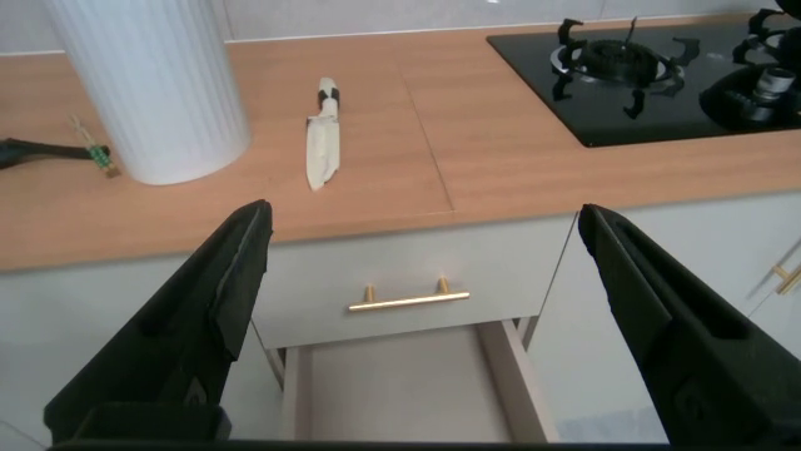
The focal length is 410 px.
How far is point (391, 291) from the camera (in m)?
0.437
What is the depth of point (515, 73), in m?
0.574
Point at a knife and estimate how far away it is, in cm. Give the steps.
Pixel: (323, 140)
Edges: (307, 134), (339, 134)
Size in pixels = 339 − 307 = 32 px
Real size ≈ 3.5 cm
Depth = focal length × real size / size in pixels = 410 × 3.5 / 32 = 44.8 cm
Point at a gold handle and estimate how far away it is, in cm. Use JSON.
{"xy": [407, 298], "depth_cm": 43.0}
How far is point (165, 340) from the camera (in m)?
0.076
